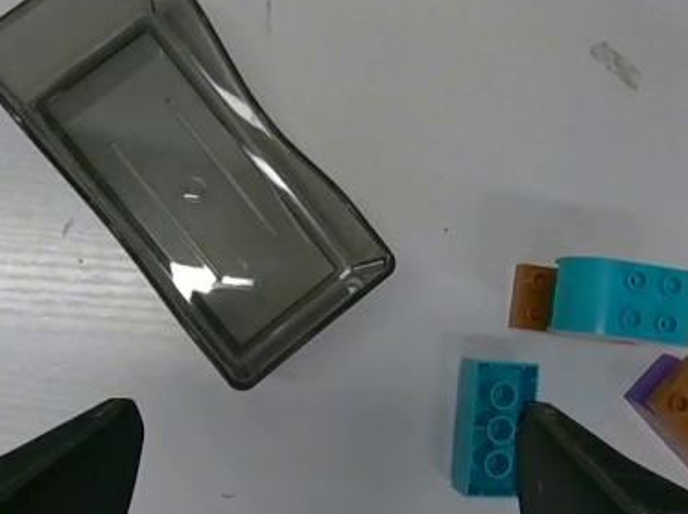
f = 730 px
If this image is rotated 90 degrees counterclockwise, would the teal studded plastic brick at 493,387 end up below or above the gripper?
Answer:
Above.
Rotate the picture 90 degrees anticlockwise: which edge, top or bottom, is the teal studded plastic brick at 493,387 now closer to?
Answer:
Top.
